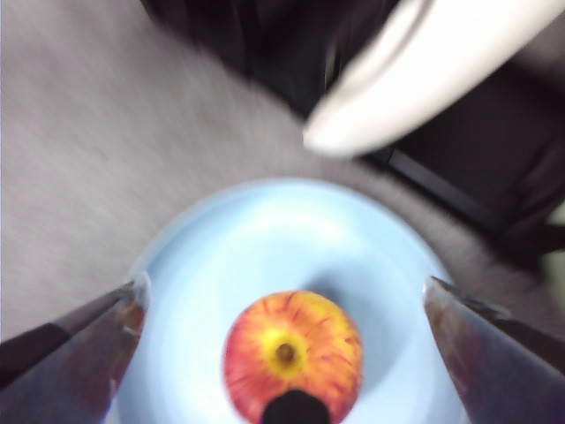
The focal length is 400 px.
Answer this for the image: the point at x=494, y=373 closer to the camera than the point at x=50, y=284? yes
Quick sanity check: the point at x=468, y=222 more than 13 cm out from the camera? yes
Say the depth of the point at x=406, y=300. 23.6 cm
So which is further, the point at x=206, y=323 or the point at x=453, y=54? the point at x=206, y=323
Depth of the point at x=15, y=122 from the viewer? 30.4 cm
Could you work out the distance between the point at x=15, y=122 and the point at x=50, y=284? 13.2 cm
